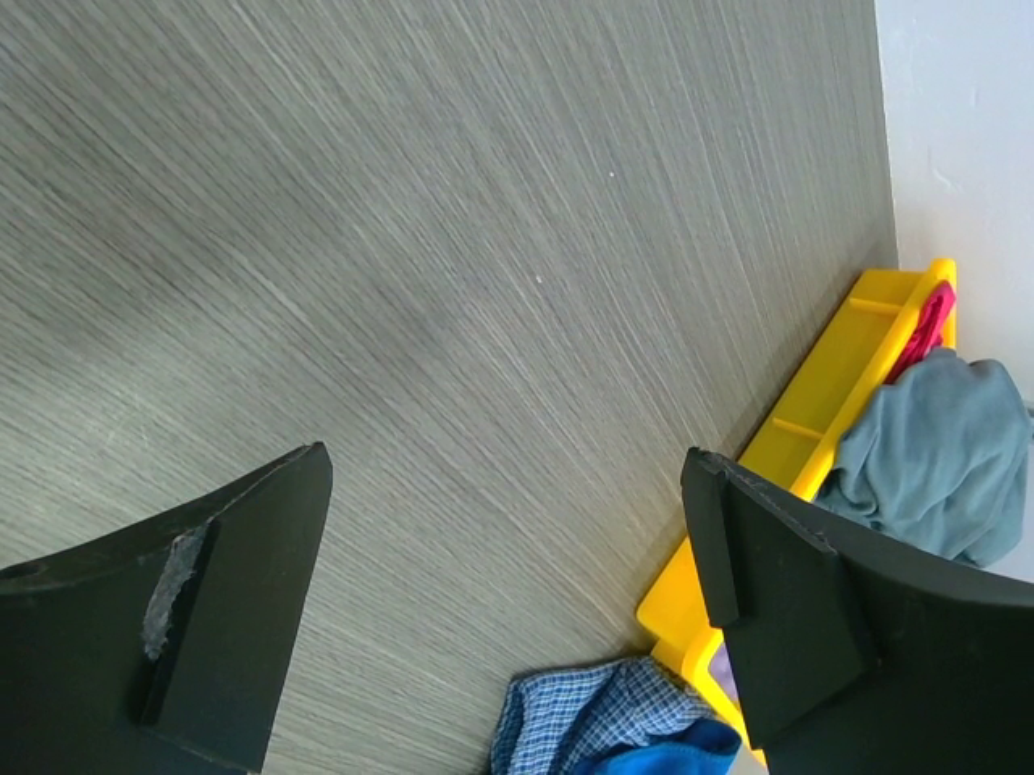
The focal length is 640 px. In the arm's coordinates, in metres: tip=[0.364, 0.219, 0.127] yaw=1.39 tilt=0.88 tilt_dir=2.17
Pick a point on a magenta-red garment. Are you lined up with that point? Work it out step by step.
Magenta-red garment: pixel (928, 338)
Where the gripper would land if lowered vertically: (312, 367)
Gap right in the picture ≈ 0.431 m
Gap up in the picture ≈ -0.036 m (measured parallel to the ground, though from here the point appears above the landing spot)
Picture right, in the arm's axes = (cos(yaw), sin(yaw)) = (cos(1.39), sin(1.39)) = (0.180, 0.984)
Picture up, in the arm's axes = (-sin(yaw), cos(yaw)) = (-0.984, 0.180)
Move = gap right × picture right + gap up × picture up = 0.431 × (0.180, 0.984) + (-0.036) × (-0.984, 0.180) = (0.113, 0.418) m
Target = tip + move = (0.364, 0.219) + (0.113, 0.418) = (0.477, 0.637) m
Distance to move = √(0.113² + 0.418²) = 0.433 m
Lined up (within 0.02 m)? 0.433 ≥ 0.02, so no
